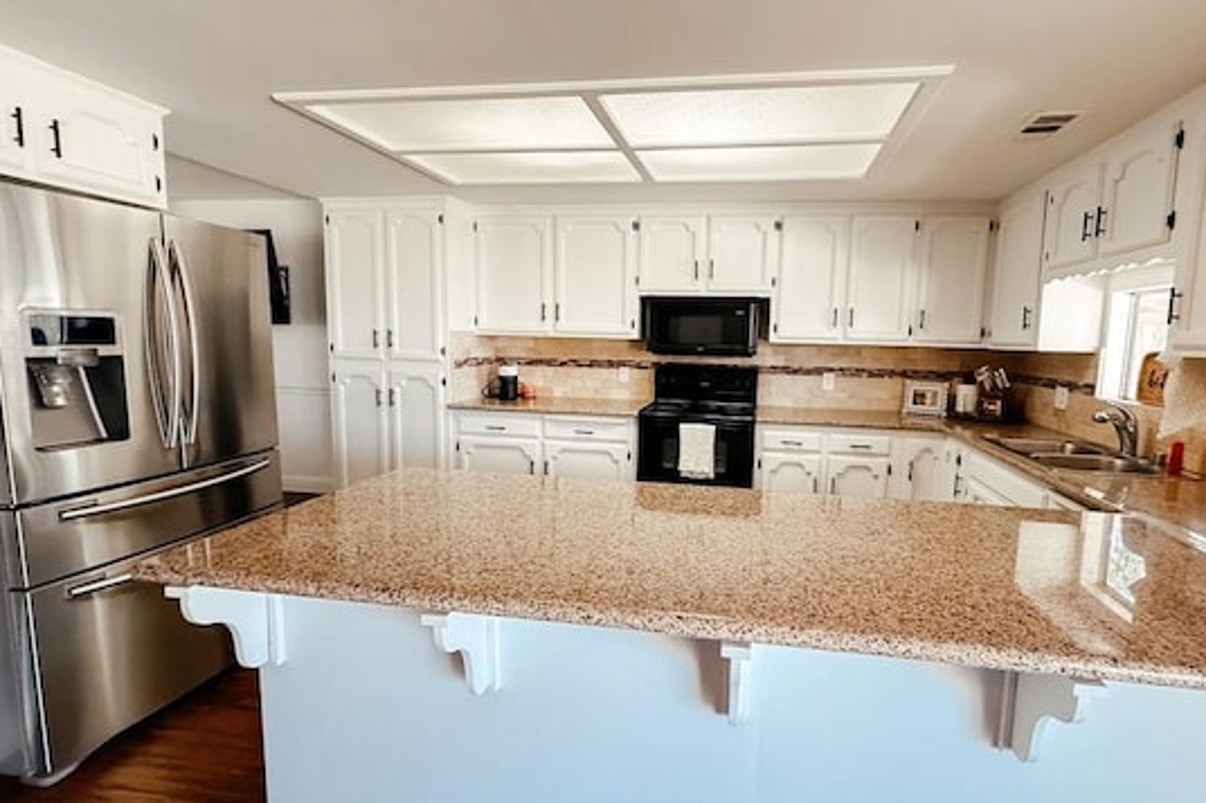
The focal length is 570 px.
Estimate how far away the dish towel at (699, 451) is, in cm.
338.7
